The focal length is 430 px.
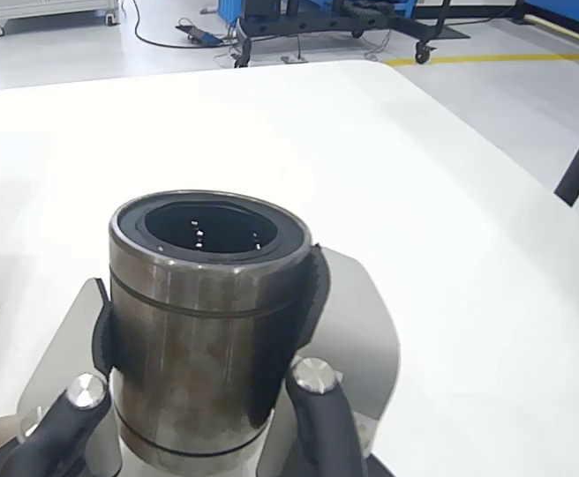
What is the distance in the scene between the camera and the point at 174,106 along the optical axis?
0.37 meters

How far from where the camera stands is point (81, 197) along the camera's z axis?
0.26m

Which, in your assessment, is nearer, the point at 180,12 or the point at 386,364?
the point at 386,364

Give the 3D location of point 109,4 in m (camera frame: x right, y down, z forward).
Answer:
(-1.230, -1.628, 2.834)

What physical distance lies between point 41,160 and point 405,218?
0.25 metres

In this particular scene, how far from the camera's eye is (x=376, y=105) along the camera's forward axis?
0.40 meters

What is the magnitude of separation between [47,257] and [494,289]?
0.795ft

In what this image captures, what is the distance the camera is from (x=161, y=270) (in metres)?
0.09

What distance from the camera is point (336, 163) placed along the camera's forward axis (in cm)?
32.0

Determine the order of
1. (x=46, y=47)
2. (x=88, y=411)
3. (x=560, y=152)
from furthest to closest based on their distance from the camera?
(x=46, y=47) → (x=560, y=152) → (x=88, y=411)

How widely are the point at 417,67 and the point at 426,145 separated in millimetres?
2402

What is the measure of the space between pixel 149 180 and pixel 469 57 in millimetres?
2805

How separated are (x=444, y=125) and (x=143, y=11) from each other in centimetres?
349.3

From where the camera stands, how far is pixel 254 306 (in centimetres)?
10.0

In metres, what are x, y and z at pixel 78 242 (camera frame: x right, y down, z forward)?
(-0.122, 0.001, 0.226)

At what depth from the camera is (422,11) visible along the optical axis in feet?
10.63

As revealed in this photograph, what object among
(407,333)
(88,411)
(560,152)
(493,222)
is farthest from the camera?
(560,152)

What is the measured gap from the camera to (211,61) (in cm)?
234.9

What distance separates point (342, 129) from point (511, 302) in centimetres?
18.4

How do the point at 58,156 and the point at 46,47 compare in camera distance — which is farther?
the point at 46,47

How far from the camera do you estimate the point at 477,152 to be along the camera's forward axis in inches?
13.83

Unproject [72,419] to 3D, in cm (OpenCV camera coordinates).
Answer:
(-4.3, 3.6, 7.4)

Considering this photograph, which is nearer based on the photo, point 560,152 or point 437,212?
point 437,212
